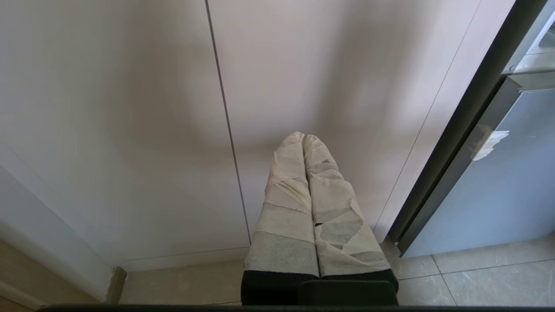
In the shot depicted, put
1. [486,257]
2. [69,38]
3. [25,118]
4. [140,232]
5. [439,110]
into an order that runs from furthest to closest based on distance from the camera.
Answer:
[486,257] > [140,232] > [439,110] > [25,118] > [69,38]

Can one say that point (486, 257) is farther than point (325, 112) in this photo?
Yes

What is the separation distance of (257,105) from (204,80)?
0.116 metres

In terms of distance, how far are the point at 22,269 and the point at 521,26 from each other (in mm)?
1133

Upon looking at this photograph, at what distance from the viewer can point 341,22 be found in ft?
1.560

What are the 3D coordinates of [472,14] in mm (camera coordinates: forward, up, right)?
(496, 250, 348)

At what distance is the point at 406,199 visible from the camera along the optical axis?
3.284 feet

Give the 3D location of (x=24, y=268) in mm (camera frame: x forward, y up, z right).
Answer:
(641, -250, -558)

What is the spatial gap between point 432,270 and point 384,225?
272mm

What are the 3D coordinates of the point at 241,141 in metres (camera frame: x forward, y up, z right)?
(0.644, 0.036, -0.075)

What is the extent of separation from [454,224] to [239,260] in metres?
0.761

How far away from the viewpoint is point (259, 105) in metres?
0.577

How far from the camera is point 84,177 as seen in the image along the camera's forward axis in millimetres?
649

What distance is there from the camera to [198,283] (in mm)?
1047

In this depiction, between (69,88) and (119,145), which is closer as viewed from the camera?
(69,88)

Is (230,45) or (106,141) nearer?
(230,45)

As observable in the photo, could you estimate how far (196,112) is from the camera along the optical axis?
56.7 centimetres

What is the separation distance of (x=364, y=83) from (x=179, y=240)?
2.420ft

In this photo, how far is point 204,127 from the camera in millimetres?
599

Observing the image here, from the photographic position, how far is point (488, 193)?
0.795 meters

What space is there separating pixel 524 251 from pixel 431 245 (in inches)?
17.33

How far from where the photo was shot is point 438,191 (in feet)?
2.661

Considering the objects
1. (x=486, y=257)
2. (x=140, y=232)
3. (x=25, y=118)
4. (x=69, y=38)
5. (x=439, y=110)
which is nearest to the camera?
(x=69, y=38)
